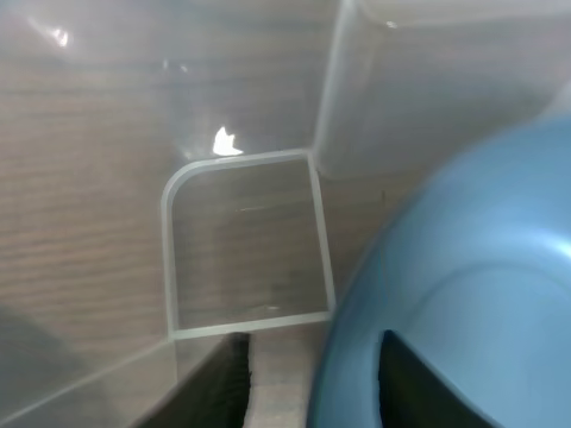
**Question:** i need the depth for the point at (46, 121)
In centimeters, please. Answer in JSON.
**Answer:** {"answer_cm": 19.3}

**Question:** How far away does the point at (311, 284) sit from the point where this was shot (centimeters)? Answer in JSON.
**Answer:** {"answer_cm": 16.6}

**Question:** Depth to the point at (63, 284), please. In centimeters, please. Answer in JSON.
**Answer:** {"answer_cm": 17.5}

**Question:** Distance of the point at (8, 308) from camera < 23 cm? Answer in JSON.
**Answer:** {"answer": true}

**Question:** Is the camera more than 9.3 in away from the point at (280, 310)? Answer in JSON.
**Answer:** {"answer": false}

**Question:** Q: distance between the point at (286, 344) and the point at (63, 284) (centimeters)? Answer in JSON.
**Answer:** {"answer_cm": 10.2}

